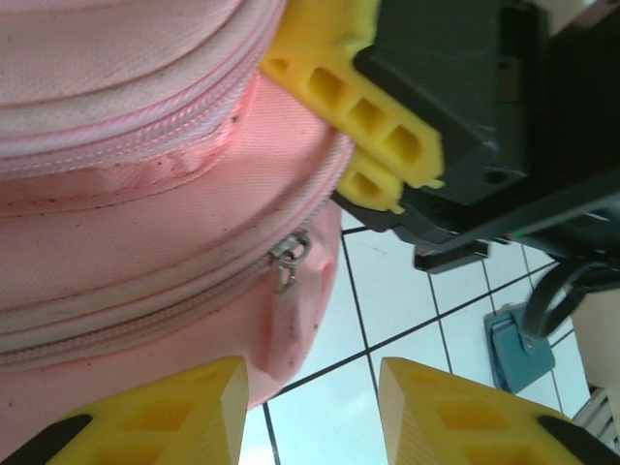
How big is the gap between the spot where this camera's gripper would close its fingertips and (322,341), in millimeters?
203

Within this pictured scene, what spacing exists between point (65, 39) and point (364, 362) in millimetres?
297

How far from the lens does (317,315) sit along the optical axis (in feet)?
0.439

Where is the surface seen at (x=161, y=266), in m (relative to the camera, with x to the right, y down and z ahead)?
(-0.034, 0.007, 0.088)

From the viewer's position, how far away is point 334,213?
0.146 meters

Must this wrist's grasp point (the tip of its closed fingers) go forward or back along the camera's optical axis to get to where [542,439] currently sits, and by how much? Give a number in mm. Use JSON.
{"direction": "back", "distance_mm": 36}

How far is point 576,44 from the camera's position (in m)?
0.100

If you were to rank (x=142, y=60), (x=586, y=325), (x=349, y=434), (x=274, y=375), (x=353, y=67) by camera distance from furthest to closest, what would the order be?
(x=586, y=325) > (x=349, y=434) > (x=274, y=375) > (x=353, y=67) > (x=142, y=60)

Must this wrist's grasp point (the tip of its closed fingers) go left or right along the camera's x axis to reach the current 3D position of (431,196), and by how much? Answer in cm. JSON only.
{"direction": "right", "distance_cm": 3.6}

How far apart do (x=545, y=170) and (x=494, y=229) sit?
0.021 metres

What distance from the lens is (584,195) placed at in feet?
0.274

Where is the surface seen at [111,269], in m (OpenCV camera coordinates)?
(-0.044, 0.008, 0.085)

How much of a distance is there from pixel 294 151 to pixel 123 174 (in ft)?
0.136

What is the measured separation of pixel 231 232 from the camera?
0.303ft

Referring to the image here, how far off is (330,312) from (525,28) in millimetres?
228

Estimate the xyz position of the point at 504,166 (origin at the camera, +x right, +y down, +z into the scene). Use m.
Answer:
(0.046, -0.016, 0.089)

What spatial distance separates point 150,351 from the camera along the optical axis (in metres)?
0.097

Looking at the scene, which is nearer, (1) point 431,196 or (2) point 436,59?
(2) point 436,59

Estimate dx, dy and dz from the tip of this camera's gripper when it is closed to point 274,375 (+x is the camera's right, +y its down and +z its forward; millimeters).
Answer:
(-11, 7, 18)

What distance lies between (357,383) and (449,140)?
10.17 inches

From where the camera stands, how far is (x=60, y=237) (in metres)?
0.083

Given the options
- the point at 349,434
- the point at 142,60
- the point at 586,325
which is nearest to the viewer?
the point at 142,60

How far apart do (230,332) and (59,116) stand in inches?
2.58

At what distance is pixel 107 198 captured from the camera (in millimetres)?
84

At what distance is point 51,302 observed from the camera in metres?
0.082

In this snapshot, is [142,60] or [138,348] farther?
[138,348]
